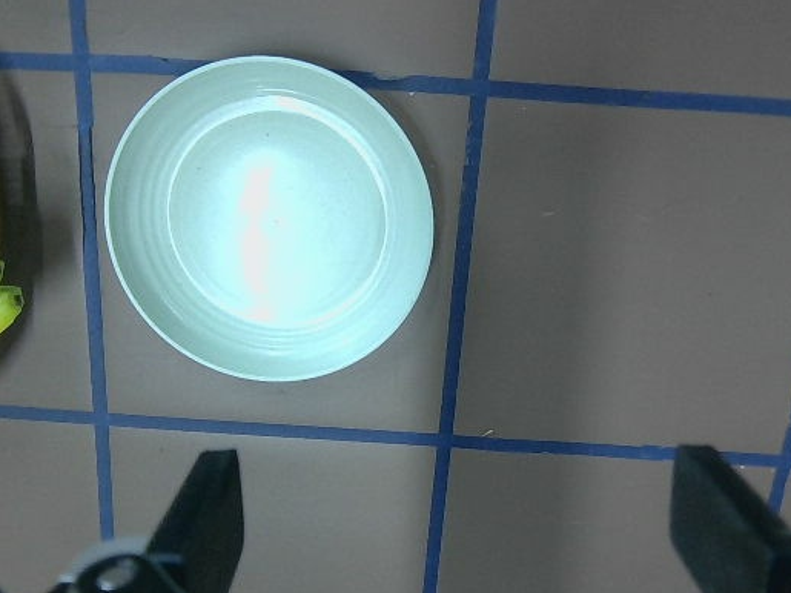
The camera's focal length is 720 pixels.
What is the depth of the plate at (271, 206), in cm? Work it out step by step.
True span ≈ 19.3 cm
Opposite edges: (105, 218), (432, 218)
Span in pixels = 432 - 105 = 327 px
Depth = focal length · true span / span in pixels = 720 · 19.3 / 327 = 42.5 cm
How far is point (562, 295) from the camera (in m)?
0.464
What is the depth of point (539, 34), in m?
0.418
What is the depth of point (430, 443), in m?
0.496
